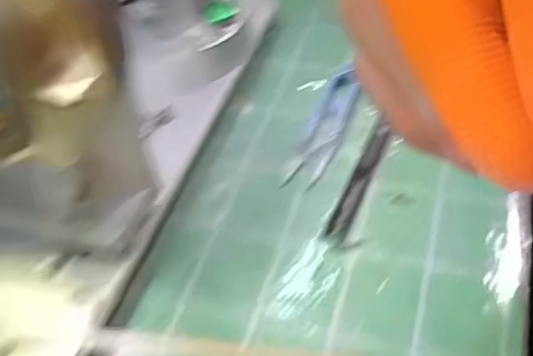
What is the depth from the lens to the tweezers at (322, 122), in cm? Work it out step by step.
Edge pixels: (348, 63), (290, 181)
Physical size across the line of sight ≈ 8.2 cm
Apparent size = √((348 − 290)² + (181 − 63)²) = 131 px
Focal length ≈ 630 px
Depth = focal length × physical size / apparent size = 630 × 8.2 / 131 = 39.4 cm
